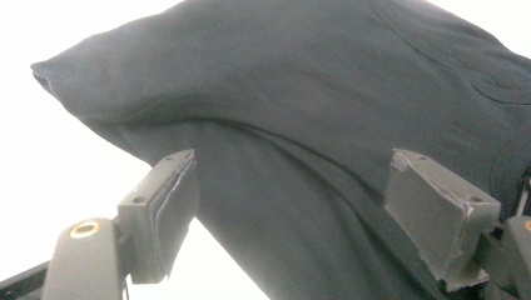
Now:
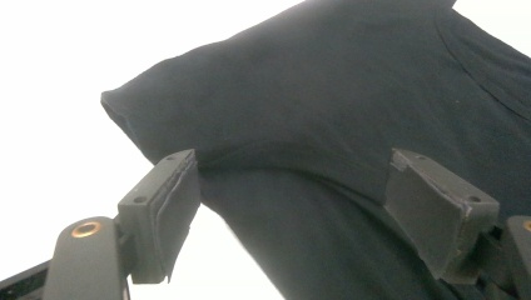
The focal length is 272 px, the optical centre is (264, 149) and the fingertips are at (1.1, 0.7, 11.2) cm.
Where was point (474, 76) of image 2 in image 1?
[397, 33]
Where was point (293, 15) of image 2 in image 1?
out of view
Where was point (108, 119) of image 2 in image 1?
[42, 90]
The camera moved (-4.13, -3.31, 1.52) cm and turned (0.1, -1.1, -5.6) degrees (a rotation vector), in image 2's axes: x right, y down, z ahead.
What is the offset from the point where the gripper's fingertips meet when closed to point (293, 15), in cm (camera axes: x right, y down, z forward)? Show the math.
Match in image 1: out of view, so can't triangulate
Depth: about 23.7 cm
Right of the camera = (x - centre x) * depth / focal length = (293 - 264) * 23.7 / 272 = 2.5 cm
Down from the camera = (y - centre y) * depth / focal length = (15 - 149) * 23.7 / 272 = -11.7 cm
From the fingertips = (right, down, depth) - fingertips = (2.5, -11.7, 23.7) - (1.1, 0.7, 11.2) = (1.4, -12.4, 12.5) cm
Between the fingers? no
